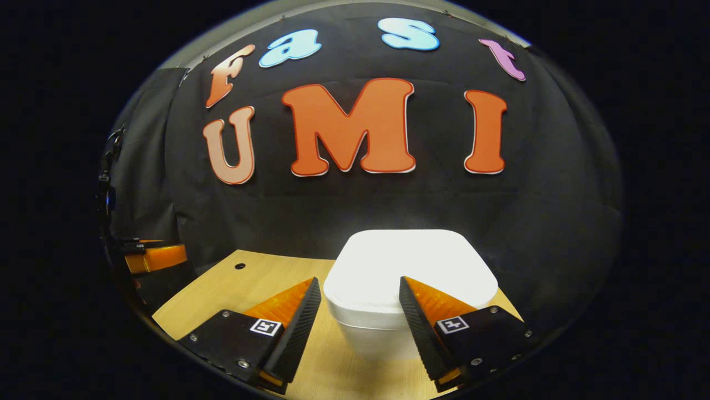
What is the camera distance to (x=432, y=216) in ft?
1.689

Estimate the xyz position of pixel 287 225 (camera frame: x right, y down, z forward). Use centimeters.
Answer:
(-24.0, 7.7, 58.4)

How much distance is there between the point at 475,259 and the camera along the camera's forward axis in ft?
0.671

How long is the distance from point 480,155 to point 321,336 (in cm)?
68.0

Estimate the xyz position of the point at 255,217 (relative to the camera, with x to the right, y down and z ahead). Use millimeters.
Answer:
(-376, 49, 584)

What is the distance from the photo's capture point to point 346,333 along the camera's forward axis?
0.557 feet

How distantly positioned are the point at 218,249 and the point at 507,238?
125.4 centimetres

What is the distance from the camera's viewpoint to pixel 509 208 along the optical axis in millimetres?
463

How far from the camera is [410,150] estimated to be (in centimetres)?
42.6

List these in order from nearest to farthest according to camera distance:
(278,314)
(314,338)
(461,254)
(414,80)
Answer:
1. (278,314)
2. (461,254)
3. (314,338)
4. (414,80)

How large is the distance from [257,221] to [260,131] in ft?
1.213

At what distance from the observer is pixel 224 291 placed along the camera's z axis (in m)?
0.396

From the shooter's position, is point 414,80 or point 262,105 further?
point 262,105

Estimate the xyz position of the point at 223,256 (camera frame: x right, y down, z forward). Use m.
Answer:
(-0.621, 0.270, 0.624)

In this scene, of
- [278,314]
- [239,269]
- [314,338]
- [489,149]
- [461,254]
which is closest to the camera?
[278,314]

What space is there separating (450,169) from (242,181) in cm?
66.0

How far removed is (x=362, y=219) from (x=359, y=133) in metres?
0.284

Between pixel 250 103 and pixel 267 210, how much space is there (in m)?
0.417

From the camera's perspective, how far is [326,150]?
44.4cm

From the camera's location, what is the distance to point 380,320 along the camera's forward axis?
0.472ft

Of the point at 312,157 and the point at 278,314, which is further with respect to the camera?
the point at 312,157

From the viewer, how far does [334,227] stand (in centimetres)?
56.6

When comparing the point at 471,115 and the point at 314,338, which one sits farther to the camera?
the point at 471,115
